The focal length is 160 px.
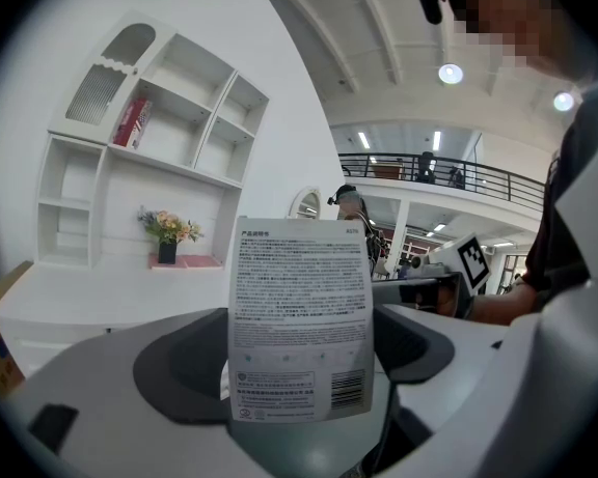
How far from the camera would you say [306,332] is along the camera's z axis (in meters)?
0.086

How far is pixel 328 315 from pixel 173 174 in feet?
3.535

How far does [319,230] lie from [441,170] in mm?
5452

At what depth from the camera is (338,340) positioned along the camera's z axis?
0.277 ft

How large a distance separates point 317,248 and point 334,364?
0.075 meters

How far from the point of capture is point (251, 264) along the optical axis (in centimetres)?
9.7

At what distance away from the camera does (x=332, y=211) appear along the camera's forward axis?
2.302 meters

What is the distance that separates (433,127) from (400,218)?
319.5 cm

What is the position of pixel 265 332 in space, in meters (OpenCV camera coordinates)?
(-0.020, 0.056, 0.085)

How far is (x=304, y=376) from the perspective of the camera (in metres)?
0.077

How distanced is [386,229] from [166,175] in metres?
6.640

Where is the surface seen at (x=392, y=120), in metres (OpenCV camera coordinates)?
(2.746, -3.482, 3.478)

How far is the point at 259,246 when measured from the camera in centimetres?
9.9

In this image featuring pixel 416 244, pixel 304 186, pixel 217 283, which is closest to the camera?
pixel 217 283

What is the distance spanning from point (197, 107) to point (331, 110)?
18.794 ft

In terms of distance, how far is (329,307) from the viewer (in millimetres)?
91

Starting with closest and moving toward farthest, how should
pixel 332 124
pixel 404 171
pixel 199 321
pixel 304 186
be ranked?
pixel 199 321, pixel 304 186, pixel 404 171, pixel 332 124

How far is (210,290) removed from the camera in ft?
2.241

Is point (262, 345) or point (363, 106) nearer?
point (262, 345)

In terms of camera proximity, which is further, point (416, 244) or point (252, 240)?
point (416, 244)

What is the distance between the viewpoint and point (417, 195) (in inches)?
124.52

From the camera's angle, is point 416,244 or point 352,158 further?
point 416,244

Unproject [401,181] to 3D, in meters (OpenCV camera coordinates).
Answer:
(2.583, -1.442, 3.383)
